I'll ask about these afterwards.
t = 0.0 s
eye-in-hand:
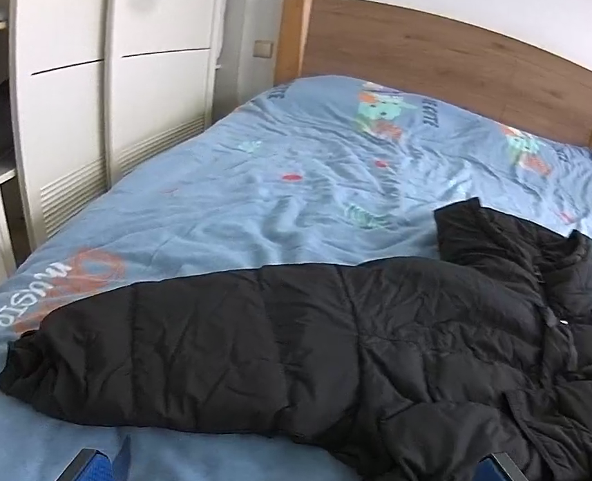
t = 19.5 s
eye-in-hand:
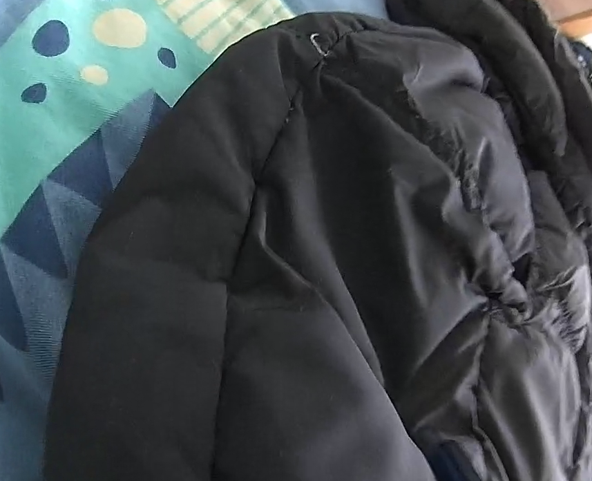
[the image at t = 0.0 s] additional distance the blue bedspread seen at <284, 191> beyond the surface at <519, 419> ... 49.3 cm
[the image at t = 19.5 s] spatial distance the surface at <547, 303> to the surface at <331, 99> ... 19.9 cm
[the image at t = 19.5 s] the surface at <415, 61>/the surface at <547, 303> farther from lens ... The surface at <547, 303>
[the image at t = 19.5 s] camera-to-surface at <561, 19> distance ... 153.6 cm
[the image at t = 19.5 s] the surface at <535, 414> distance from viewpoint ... 21.0 cm
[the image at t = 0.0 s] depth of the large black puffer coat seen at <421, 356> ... 39.2 cm
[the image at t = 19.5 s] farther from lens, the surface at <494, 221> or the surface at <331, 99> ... The surface at <494, 221>
